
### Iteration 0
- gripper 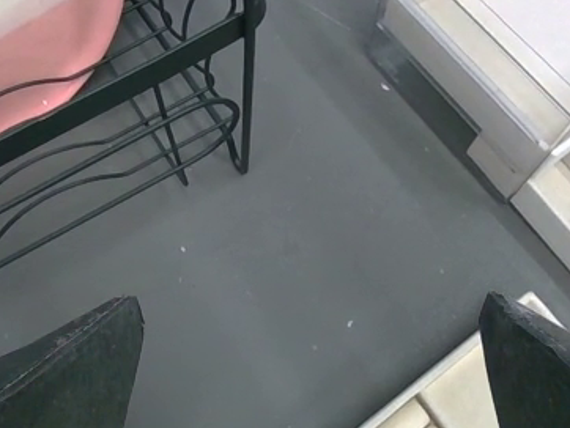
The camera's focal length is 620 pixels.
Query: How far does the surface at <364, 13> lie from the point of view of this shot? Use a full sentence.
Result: The range from the camera to the surface at <364, 13> is 16.9 inches.
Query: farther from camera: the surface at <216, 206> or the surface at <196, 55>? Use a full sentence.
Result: For the surface at <216, 206> versus the surface at <196, 55>, the deeper object is the surface at <216, 206>.
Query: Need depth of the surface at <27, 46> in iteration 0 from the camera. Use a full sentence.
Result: The z-distance from the camera to the surface at <27, 46> in iteration 0 is 14.2 inches.
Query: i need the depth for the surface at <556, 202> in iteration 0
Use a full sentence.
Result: The distance from the camera to the surface at <556, 202> in iteration 0 comes out to 14.6 inches.

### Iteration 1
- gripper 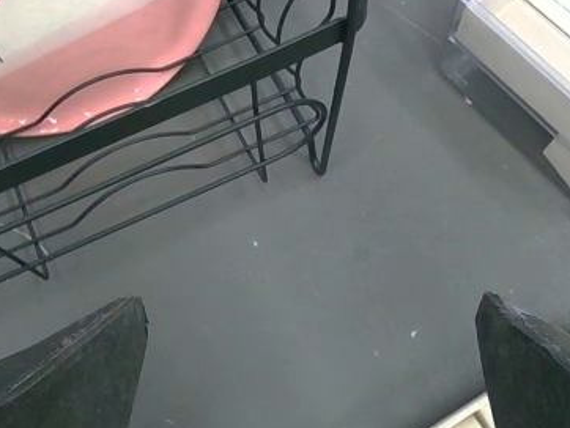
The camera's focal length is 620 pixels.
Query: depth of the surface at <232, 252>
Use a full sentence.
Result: In camera coordinates, the surface at <232, 252> has a depth of 14.5 inches.

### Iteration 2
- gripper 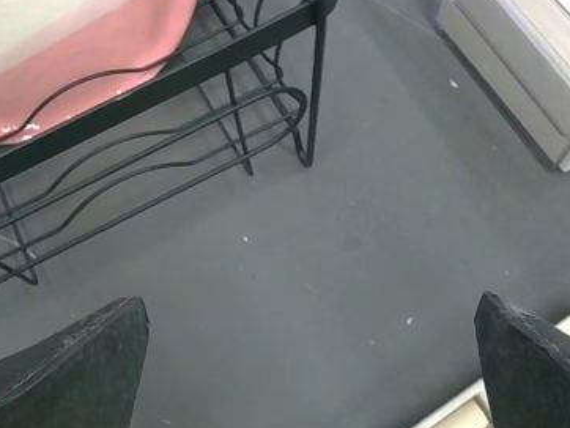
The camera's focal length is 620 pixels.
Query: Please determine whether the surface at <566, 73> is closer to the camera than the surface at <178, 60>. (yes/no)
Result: yes

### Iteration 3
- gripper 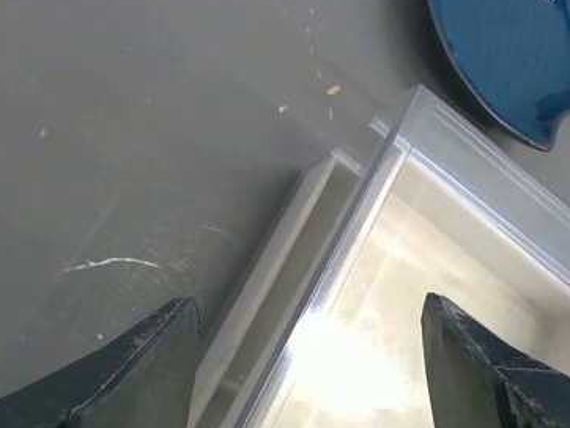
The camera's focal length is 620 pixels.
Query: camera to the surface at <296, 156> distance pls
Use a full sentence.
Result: The surface at <296, 156> is at a depth of 12.8 inches.
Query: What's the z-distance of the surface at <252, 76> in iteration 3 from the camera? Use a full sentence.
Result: Seen from the camera, the surface at <252, 76> in iteration 3 lies at a depth of 12.9 inches.
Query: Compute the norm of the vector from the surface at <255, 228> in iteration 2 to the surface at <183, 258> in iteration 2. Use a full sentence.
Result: The straight-line distance between the surface at <255, 228> in iteration 2 and the surface at <183, 258> in iteration 2 is 1.8 inches.
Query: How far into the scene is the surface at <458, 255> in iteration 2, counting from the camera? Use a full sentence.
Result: The surface at <458, 255> in iteration 2 sits 13.9 inches from the camera.
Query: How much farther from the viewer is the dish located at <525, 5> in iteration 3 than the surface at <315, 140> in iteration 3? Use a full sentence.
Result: Seen from the camera, the dish located at <525, 5> in iteration 3 lies further off than the surface at <315, 140> in iteration 3 by about 3.2 inches.
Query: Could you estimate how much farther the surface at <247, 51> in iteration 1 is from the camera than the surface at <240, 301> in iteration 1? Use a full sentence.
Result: Along the viewing axis, the surface at <247, 51> in iteration 1 lies beyond the surface at <240, 301> in iteration 1 by 2.4 inches.
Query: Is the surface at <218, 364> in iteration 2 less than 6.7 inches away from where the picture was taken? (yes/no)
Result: no
